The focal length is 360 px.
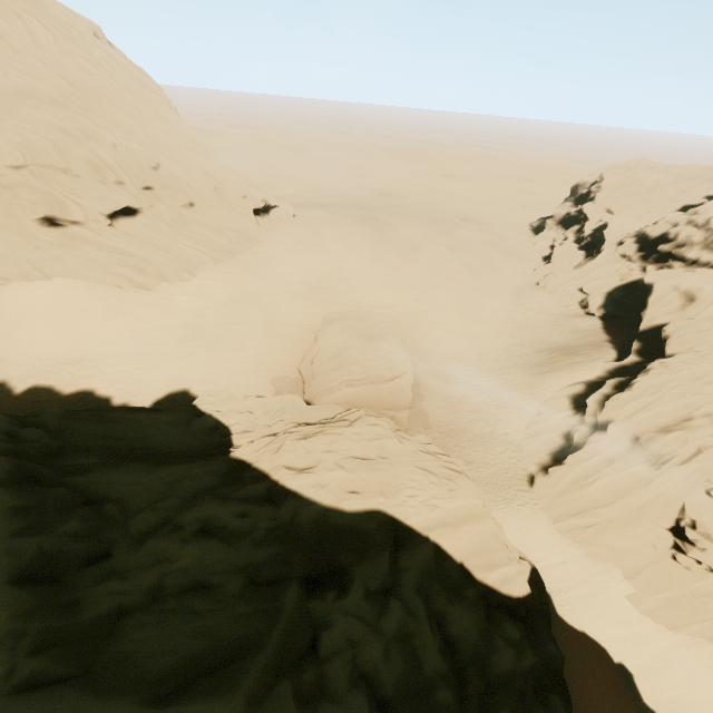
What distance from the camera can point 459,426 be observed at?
28.8 metres

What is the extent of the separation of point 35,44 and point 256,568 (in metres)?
44.6

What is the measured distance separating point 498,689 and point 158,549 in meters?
10.2

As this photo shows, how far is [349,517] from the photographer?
421 inches

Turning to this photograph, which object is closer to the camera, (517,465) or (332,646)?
(332,646)

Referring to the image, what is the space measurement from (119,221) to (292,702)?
120ft

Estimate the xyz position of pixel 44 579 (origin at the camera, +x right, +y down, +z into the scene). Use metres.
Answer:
(-7.74, 5.53, 8.83)

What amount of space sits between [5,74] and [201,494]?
38.3 m

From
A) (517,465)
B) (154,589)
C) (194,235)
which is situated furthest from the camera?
(194,235)

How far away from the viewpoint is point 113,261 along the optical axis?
30547 mm

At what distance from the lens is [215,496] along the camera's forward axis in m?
11.5

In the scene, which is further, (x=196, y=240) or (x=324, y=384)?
(x=196, y=240)

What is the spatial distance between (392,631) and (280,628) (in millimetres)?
2891

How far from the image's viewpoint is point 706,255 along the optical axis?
37000 mm

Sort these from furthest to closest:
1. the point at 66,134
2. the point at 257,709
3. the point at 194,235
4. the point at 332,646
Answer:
the point at 194,235, the point at 66,134, the point at 332,646, the point at 257,709

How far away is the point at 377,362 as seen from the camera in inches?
1054

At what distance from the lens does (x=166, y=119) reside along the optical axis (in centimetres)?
3581

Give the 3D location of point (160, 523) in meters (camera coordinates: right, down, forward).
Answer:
(-6.00, 5.11, 10.95)

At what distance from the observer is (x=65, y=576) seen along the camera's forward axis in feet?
29.8

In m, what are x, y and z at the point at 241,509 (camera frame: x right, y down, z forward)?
(-3.55, 4.71, 10.97)

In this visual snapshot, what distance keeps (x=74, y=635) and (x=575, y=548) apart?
24422 mm

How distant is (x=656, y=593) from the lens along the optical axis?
19.8m

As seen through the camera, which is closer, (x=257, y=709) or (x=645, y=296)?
(x=257, y=709)
